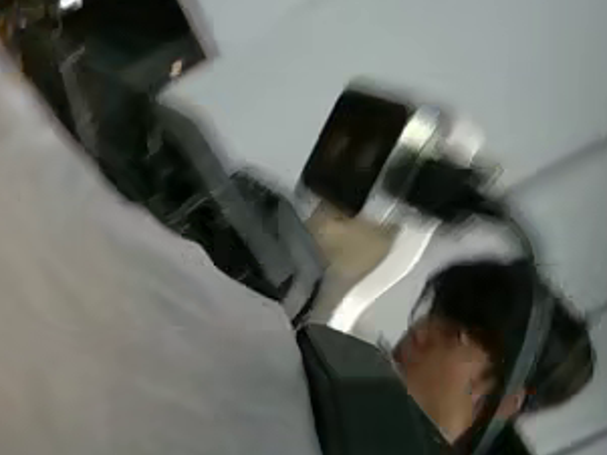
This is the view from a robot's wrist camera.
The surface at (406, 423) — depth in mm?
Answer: 68 millimetres
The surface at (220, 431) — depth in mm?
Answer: 69 millimetres
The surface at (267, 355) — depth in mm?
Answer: 76 millimetres
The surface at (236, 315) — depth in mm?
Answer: 80 millimetres
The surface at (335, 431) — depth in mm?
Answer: 67 millimetres
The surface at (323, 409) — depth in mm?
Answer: 69 millimetres
